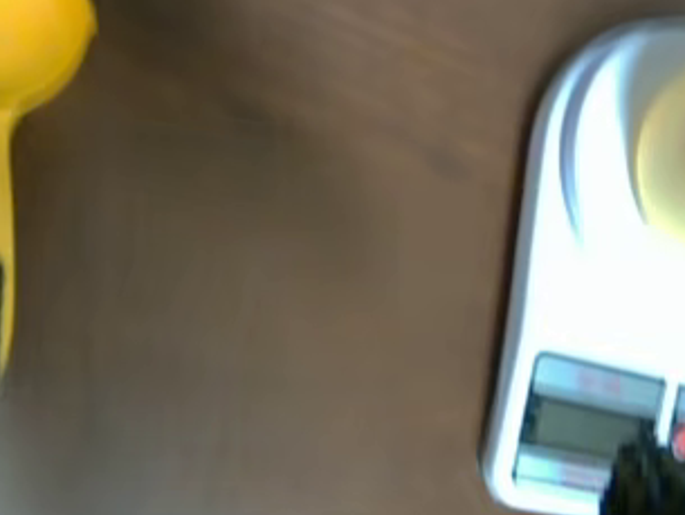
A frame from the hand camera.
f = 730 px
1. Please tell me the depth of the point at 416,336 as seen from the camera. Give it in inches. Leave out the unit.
11.8
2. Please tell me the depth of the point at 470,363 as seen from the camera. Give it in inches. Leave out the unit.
12.1
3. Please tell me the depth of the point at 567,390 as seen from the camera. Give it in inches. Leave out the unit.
11.9
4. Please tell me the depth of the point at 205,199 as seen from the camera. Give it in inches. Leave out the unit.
10.7
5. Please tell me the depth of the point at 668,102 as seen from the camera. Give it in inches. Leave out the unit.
11.7
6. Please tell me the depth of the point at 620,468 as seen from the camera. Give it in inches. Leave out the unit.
4.0
